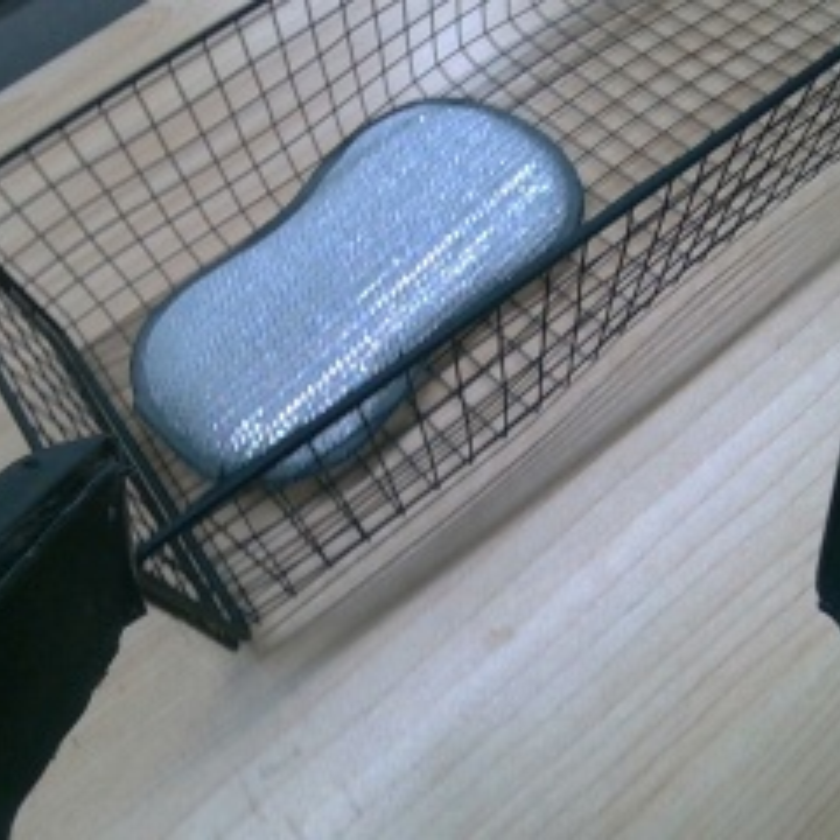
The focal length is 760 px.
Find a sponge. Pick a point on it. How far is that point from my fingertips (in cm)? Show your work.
Where the fingertips would meet: pixel (461, 463), depth ≈ 11.2 cm
Sponge: pixel (362, 288), depth ≈ 24.9 cm
Ahead = object depth − fingertip depth = 24.9 − 11.2 = 13.7 cm
Right of the fingertips ≈ -1.9 cm
Down from the fingertips ≈ -4.9 cm
Total distance = √(ahead² + right² + down²) = √(13.7² + (-1.9)² + (-4.9)²) = 14.7 cm
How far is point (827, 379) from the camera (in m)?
0.227
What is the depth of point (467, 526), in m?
0.227
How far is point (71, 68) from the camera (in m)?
0.377
